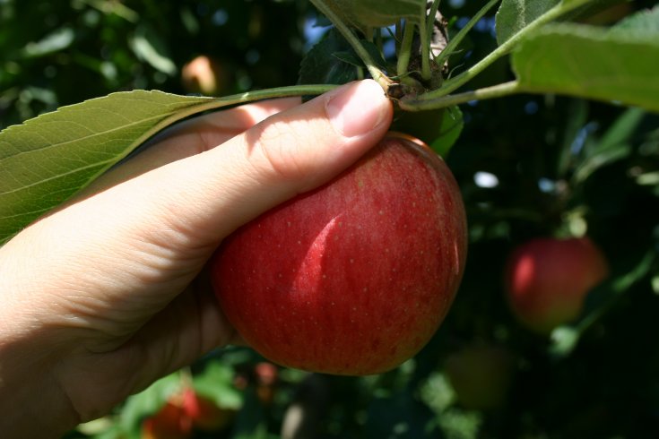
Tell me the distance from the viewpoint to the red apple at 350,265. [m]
0.288 m
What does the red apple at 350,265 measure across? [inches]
3.1 in
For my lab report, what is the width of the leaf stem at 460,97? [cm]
0.3 cm
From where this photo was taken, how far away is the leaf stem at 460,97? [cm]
26.4 cm
